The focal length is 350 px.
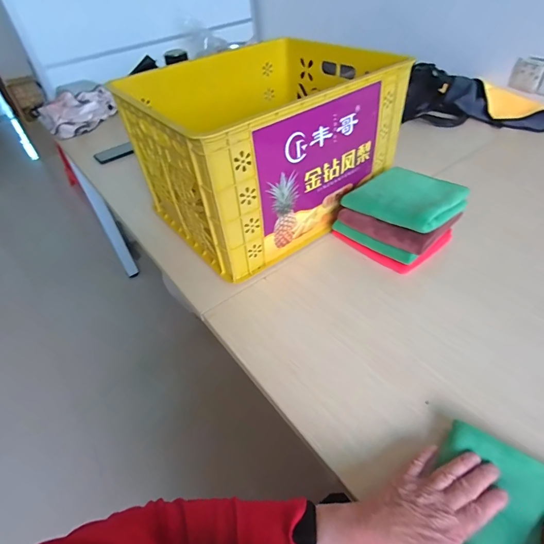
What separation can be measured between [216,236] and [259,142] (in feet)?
0.565

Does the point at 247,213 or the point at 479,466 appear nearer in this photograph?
the point at 479,466

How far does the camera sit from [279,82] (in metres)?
0.932

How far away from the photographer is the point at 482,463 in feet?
1.248

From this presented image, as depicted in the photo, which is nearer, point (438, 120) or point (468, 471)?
point (468, 471)

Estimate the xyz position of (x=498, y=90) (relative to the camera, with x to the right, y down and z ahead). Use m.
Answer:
(0.774, -0.617, 1.182)

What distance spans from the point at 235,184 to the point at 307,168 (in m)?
0.145

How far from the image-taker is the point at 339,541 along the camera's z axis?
1.021 feet

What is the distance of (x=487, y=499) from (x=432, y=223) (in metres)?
0.385

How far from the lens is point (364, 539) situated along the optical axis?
1.024 ft

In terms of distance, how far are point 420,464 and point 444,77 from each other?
1.303 meters

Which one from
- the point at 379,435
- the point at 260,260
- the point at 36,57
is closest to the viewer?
the point at 379,435

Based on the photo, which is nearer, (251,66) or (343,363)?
(343,363)

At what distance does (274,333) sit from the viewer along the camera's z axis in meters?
0.585

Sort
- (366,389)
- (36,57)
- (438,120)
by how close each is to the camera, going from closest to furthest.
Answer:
(366,389), (438,120), (36,57)

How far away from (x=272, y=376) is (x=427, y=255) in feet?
1.217

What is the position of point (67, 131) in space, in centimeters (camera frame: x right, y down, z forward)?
(-78.2, -53.8, 132.4)

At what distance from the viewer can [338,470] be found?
0.405 m

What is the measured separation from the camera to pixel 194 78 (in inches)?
31.87

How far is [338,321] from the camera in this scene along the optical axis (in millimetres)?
593

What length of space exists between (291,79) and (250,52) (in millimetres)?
124

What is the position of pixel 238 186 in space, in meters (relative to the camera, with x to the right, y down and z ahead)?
(-0.052, -0.131, 0.534)

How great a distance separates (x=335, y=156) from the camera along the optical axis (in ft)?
2.076
